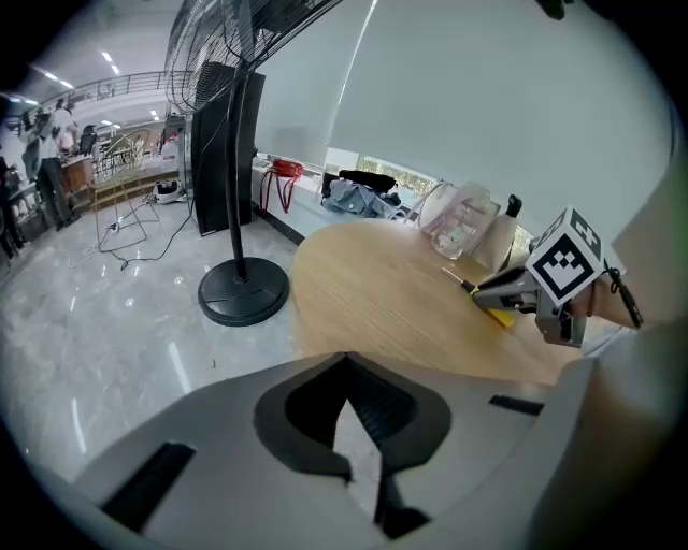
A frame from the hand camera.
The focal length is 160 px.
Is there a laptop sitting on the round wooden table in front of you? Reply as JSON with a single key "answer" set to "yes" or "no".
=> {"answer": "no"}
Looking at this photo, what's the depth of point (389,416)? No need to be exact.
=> 7 cm.
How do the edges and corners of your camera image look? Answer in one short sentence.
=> The corners are dark and the view is curved, as with a fisheye lens.
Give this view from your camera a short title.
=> Gripper view of a round wooden table
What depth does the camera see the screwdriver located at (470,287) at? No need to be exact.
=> 24 cm.
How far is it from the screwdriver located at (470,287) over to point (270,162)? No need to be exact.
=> 166 cm.
